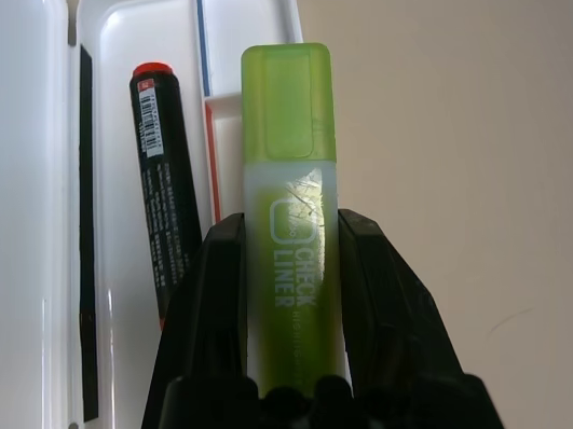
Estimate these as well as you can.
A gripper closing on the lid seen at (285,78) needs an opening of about 2.3 cm.
